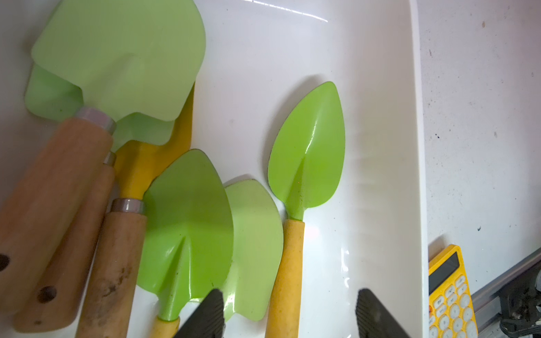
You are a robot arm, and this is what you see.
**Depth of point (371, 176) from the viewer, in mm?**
About 190 mm.

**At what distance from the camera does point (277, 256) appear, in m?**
Somewhere near 0.176 m.

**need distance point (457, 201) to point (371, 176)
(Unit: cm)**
Estimated: 16.1 cm.

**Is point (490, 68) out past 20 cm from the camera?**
yes

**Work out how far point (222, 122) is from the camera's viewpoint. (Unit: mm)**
Estimated at 180 mm.

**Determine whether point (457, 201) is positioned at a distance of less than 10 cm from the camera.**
no

